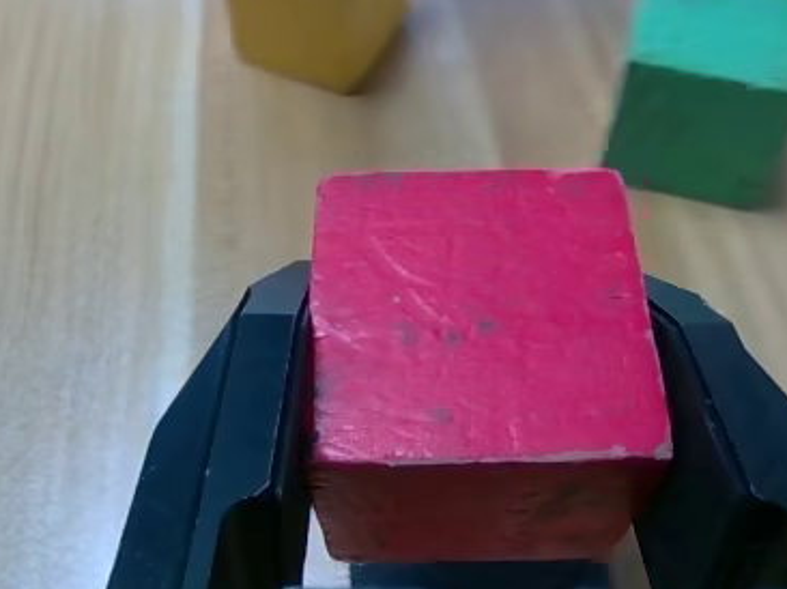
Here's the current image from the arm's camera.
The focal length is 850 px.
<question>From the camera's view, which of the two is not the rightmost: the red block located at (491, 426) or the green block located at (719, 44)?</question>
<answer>the red block</answer>
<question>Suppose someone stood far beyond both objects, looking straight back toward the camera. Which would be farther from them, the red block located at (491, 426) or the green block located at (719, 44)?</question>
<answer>the red block</answer>
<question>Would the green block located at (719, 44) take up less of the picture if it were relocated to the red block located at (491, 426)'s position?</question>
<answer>no</answer>
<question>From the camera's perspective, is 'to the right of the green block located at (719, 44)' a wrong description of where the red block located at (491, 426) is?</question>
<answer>yes</answer>
